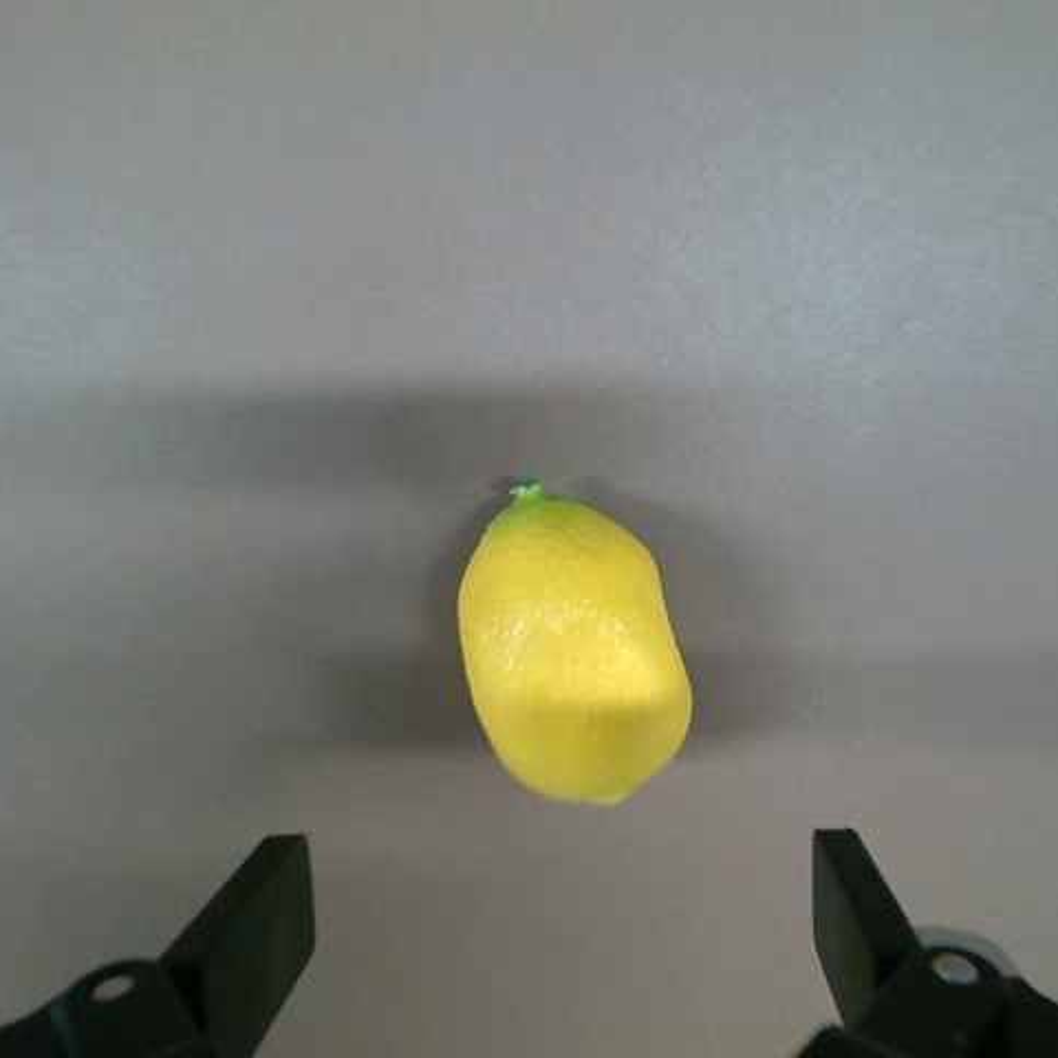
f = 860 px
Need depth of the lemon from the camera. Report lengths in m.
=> 0.212
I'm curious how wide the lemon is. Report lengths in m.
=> 0.054
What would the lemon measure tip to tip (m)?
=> 0.090
